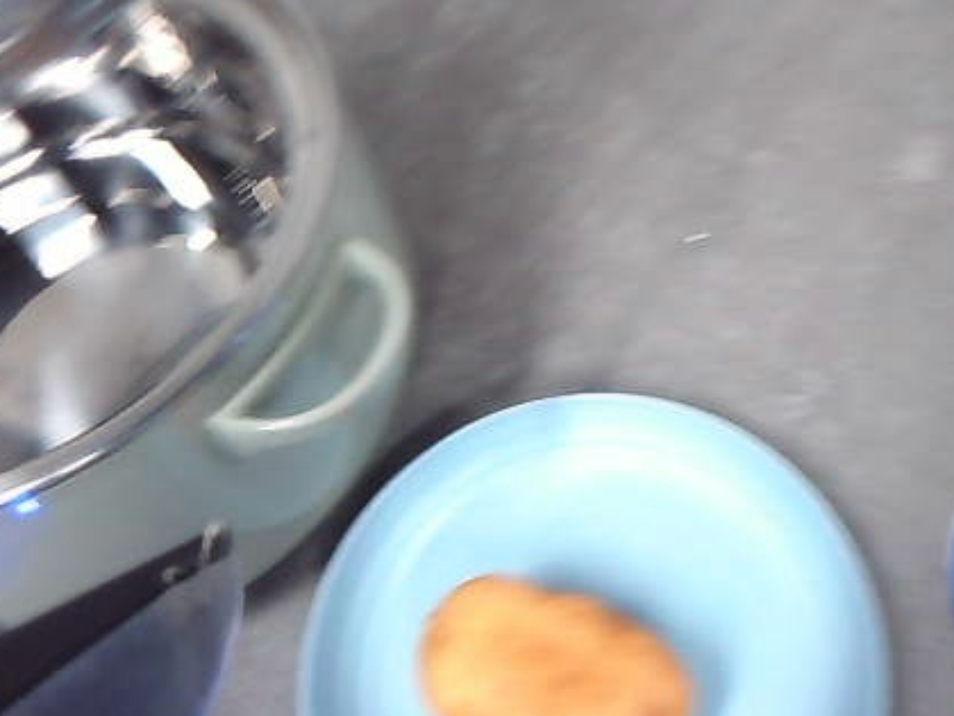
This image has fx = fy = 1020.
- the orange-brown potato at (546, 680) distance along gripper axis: 14.4 cm
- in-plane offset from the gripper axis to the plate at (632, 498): right by 1.3 cm and down by 12.3 cm
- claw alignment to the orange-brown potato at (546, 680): left by 1.7 cm and down by 13.5 cm
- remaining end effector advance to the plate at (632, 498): 23.7 cm
